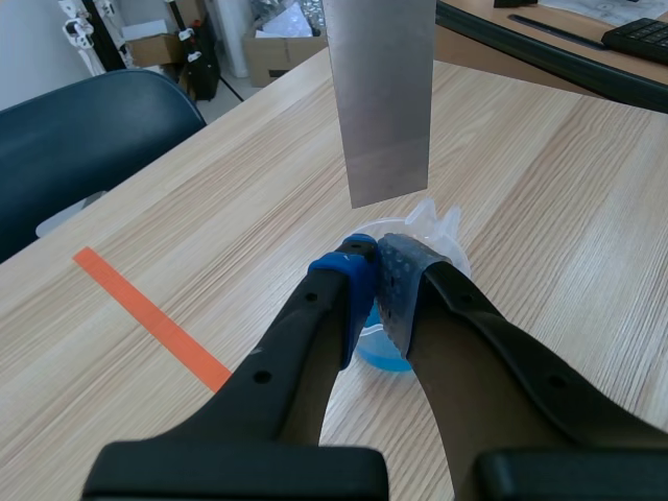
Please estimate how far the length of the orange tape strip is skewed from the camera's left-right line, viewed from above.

around 40°

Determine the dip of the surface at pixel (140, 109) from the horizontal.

around 56°

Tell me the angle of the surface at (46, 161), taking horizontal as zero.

around 66°

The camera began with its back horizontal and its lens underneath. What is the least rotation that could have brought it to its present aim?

around 41°

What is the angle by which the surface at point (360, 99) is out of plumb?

around 1°

